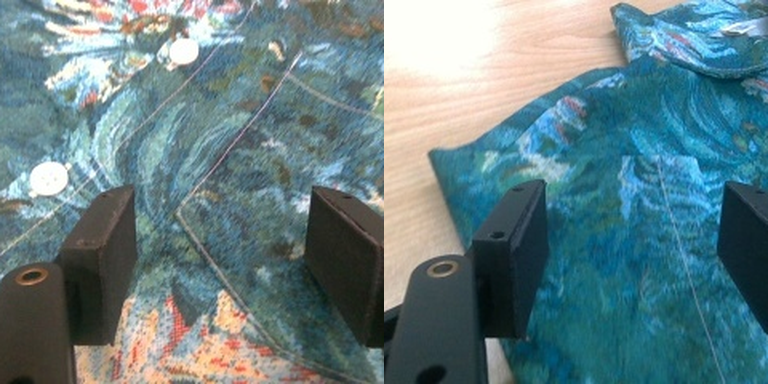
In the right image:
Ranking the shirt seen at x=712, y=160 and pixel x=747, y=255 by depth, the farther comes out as the shirt seen at x=712, y=160.
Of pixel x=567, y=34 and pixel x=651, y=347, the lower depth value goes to pixel x=651, y=347.
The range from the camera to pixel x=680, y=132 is sixteen centimetres.
